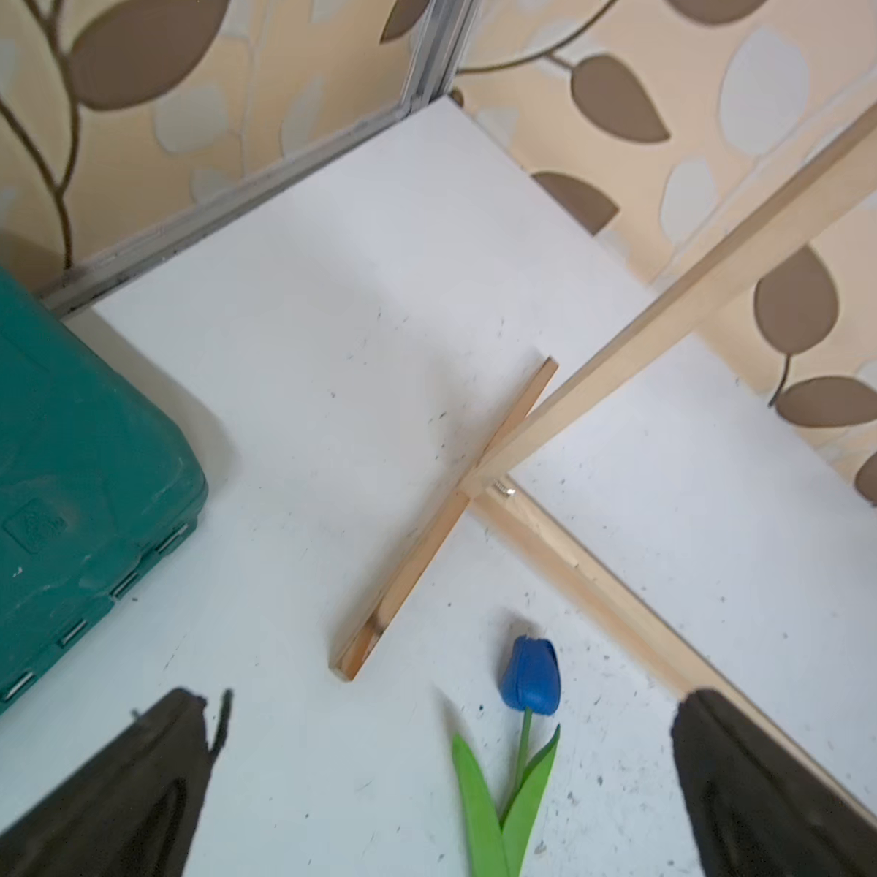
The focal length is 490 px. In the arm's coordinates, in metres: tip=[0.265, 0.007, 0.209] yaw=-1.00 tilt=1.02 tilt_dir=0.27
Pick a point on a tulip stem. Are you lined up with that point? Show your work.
Tulip stem: at (522, 756)
Spot straight below the gripper: (283, 712)
Offset right in the image ≈ 0.137 m
Offset up in the image ≈ -0.021 m
Image right, in the arm's axes = (cos(yaw), sin(yaw)) = (cos(-1.00), sin(-1.00)) = (0.540, -0.841)
Image up, in the arm's axes = (-sin(yaw), cos(yaw)) = (0.841, 0.540)
Move = offset right × image right + offset up × image up = 0.137 × (0.540, -0.841) + (-0.021) × (0.841, 0.540) = (0.056, -0.127) m
Target = tip + move = (0.265, 0.007) + (0.056, -0.127) = (0.321, -0.120) m
Distance to move = √(0.056² + (-0.127)²) = 0.139 m
Lined up (within 0.02 m)? 0.139 ≥ 0.02, so no
